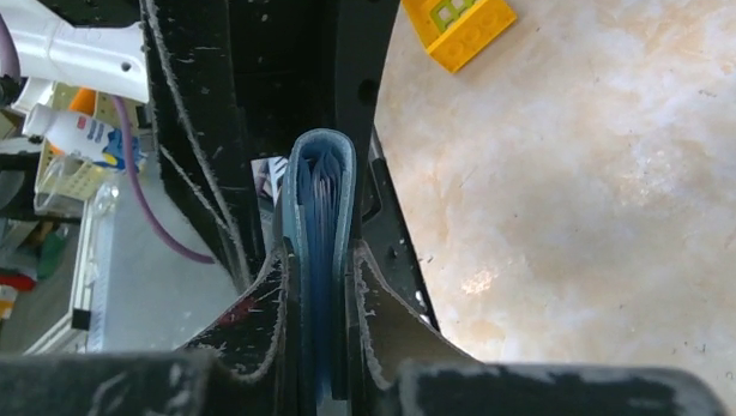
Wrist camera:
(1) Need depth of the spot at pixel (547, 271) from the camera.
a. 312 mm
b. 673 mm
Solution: a. 312 mm
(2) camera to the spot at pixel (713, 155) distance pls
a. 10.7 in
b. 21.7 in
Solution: a. 10.7 in
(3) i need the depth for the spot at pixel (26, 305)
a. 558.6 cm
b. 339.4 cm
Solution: b. 339.4 cm
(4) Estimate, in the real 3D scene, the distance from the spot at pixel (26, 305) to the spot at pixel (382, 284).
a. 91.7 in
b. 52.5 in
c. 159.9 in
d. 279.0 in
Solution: c. 159.9 in
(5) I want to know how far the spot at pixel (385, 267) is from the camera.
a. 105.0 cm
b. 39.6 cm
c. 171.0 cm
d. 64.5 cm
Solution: b. 39.6 cm
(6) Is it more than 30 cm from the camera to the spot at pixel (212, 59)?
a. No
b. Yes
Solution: a. No
